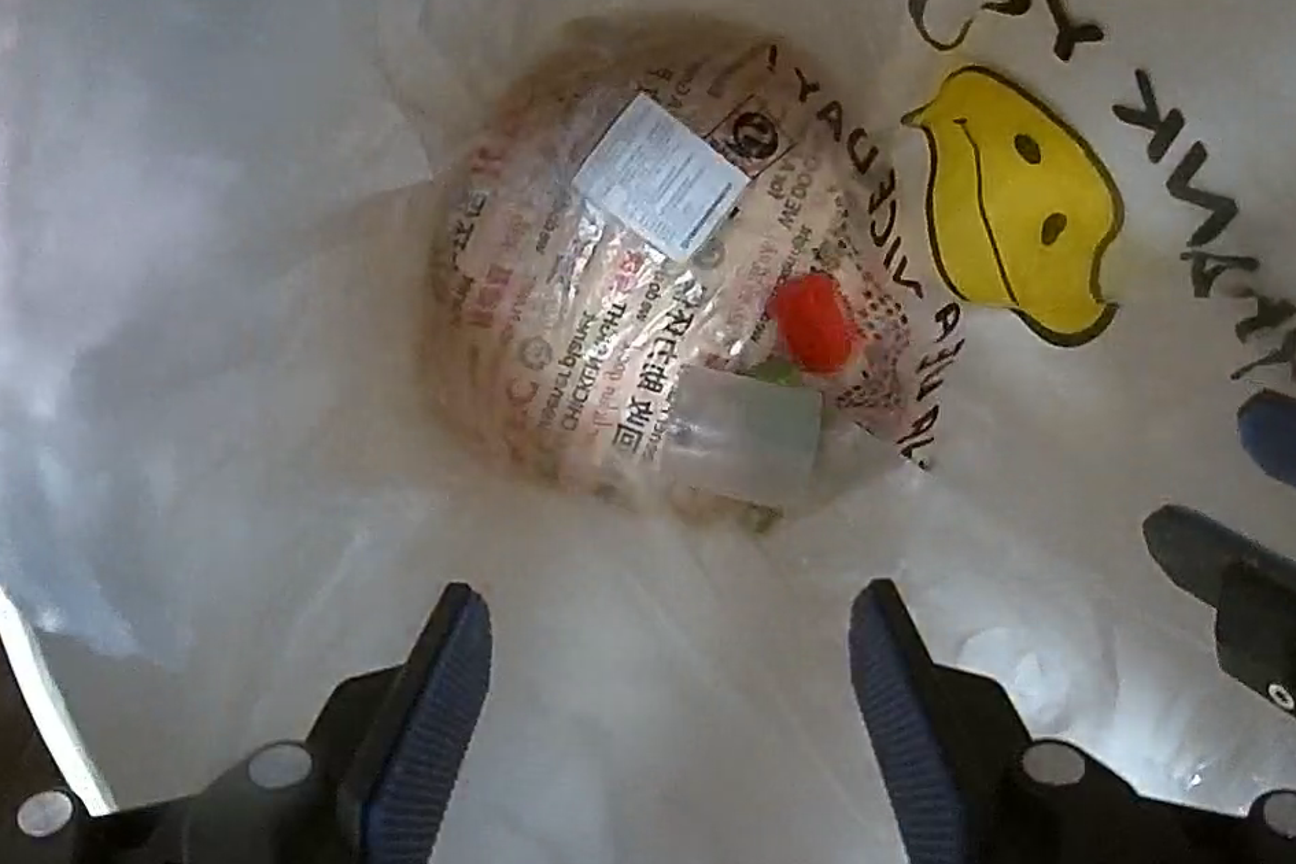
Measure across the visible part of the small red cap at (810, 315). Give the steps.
Physical span: about 4.7 cm
Endpoints: (792, 277), (839, 377)
Apparent span = sqrt((839 - 792)^2 + (377 - 277)^2) = 110 px
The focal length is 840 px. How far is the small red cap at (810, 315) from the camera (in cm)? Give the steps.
Depth = focal length * physical span / apparent span = 840 * 4.7 / 110 = 35.9 cm
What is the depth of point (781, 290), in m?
0.363
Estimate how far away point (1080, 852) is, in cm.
6.2
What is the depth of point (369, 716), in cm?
8.4
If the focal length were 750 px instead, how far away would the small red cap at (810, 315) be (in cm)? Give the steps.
Depth = focal length * physical span / apparent span = 750 * 4.7 / 110 = 32.0 cm
